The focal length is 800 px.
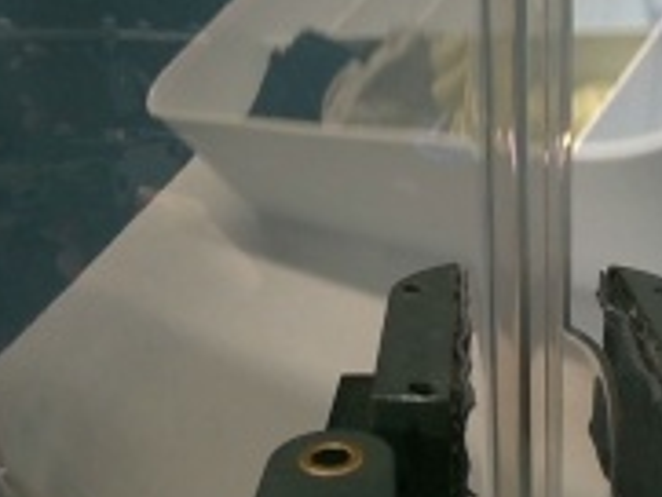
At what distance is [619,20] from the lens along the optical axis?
331 mm

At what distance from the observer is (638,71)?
24.3cm

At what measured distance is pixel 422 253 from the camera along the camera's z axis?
176 mm

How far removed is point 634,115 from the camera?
0.242m

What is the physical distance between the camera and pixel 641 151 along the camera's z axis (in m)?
0.180
